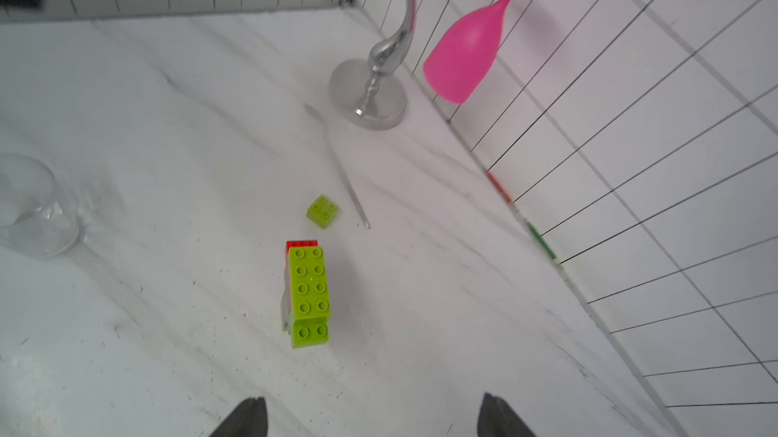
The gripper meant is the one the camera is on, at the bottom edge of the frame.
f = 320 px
How far forward is the square lime-green brick @ (322, 211), measured from the fingertips along where the gripper points (metres)?
=> 0.342
Right or left: which way to slide the gripper toward the square lime-green brick @ (322, 211)?
=> left
